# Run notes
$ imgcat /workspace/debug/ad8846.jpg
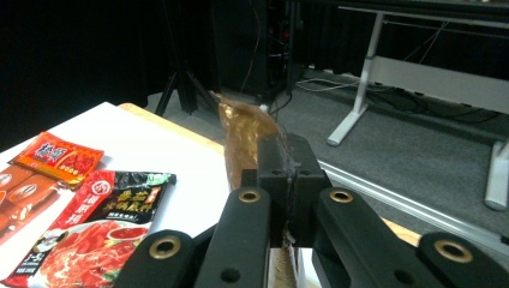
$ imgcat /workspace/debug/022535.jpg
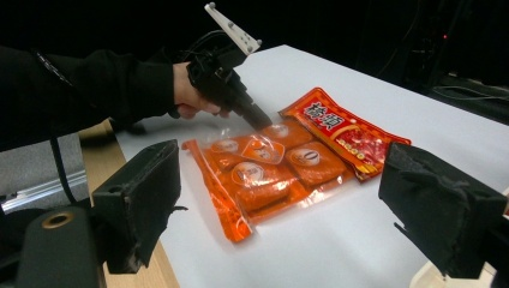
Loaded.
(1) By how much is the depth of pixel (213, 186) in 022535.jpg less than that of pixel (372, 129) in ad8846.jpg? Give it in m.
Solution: 1.28 m
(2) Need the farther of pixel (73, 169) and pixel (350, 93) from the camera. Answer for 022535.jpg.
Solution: pixel (73, 169)
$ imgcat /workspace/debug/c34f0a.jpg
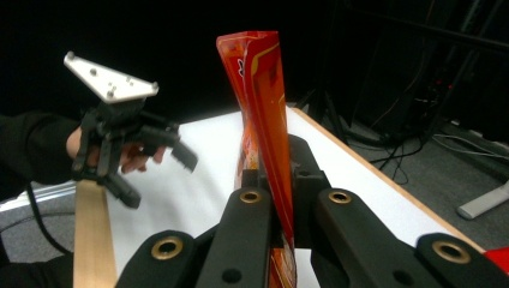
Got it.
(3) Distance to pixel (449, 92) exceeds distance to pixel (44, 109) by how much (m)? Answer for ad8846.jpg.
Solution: roughly 0.25 m
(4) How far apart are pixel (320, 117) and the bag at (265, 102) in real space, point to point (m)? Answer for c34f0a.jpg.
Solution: roughly 1.78 m
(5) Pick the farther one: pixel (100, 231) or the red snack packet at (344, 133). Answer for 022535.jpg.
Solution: the red snack packet at (344, 133)
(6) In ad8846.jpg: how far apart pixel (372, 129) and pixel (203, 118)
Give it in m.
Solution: roughly 1.07 m
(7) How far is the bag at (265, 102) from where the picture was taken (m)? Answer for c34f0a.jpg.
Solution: roughly 0.07 m
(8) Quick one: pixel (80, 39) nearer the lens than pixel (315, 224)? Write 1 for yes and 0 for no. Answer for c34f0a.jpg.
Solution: 0
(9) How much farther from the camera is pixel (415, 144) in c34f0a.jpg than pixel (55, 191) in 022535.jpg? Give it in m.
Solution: 0.54 m
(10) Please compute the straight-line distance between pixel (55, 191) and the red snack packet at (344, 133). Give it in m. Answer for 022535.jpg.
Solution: roughly 1.38 m
